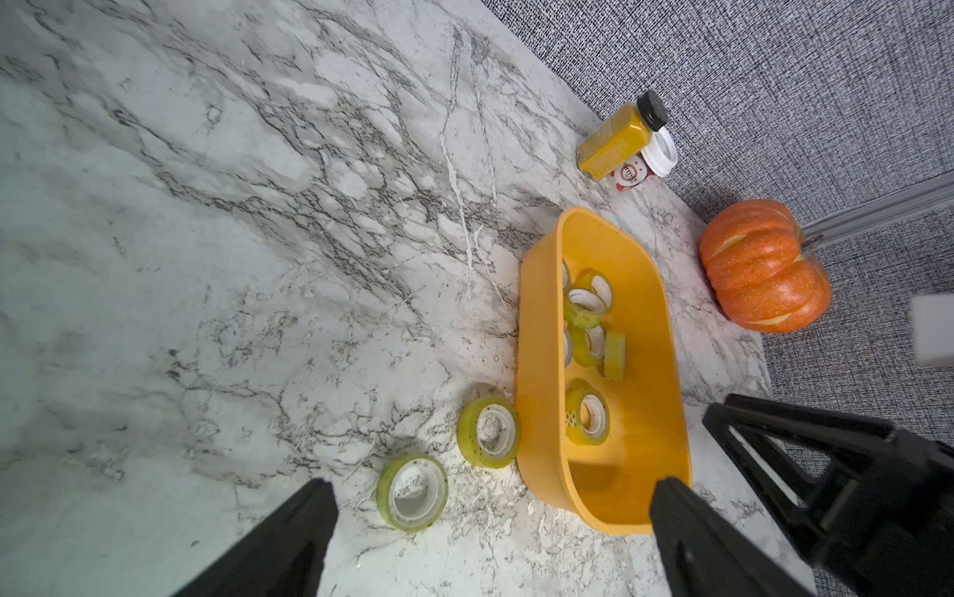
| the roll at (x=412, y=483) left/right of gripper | left |
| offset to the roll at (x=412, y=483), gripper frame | 1.9 inches left, 4.0 inches down, 3.1 inches forward |
